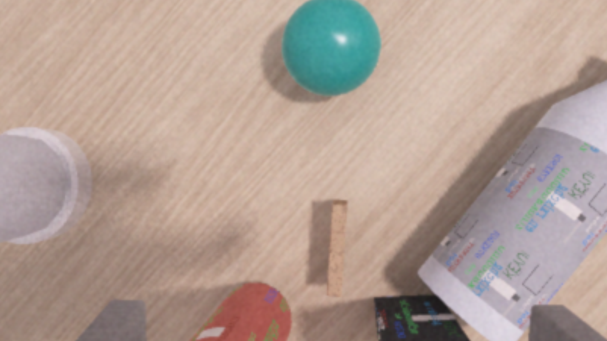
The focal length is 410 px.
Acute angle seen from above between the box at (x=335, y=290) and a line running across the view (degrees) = 86 degrees
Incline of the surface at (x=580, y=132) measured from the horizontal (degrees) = 40 degrees
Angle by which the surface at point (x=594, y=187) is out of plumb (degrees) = 90 degrees
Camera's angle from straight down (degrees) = 6 degrees
